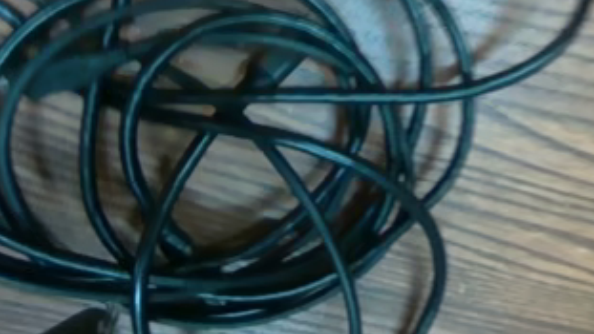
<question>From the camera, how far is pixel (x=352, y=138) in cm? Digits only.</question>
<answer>20.8</answer>
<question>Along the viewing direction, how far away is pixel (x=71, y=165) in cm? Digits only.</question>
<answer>21.0</answer>
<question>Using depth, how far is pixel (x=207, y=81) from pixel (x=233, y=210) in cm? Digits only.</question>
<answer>4.4</answer>
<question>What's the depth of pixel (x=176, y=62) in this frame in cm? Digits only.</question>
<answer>20.5</answer>
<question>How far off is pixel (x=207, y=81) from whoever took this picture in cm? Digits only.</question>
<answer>20.7</answer>
